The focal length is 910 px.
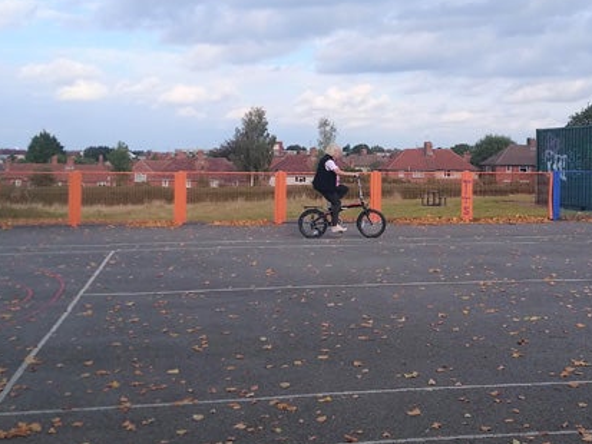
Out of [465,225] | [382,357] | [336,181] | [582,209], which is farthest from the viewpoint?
[582,209]

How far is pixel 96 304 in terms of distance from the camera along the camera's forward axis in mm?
12578

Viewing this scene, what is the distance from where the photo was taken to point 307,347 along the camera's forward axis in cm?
971

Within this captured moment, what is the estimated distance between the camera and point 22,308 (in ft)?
40.6

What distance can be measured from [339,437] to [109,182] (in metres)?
19.7

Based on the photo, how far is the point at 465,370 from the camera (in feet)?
28.1

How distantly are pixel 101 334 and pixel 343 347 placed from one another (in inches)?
113

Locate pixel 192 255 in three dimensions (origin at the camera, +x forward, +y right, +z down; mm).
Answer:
(17793, -1992, 654)

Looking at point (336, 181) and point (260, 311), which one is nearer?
point (260, 311)

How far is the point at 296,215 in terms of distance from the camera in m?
25.9

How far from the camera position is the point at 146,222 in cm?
2499

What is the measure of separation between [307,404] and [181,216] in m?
17.8

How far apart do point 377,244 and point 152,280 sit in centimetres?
619

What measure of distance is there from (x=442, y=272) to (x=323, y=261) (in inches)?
103

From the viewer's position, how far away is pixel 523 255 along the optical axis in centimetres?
1723

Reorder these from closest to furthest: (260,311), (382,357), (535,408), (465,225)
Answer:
(535,408)
(382,357)
(260,311)
(465,225)

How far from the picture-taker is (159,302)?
1262 cm

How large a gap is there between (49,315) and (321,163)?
9447mm

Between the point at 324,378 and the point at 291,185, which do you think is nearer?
the point at 324,378

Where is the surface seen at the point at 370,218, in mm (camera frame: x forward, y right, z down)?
(20761, 1710, -81)

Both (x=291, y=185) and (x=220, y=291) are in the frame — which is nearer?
(x=220, y=291)

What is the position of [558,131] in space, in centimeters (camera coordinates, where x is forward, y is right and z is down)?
(3353, 983, -341)

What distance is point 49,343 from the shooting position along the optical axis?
10.2 m
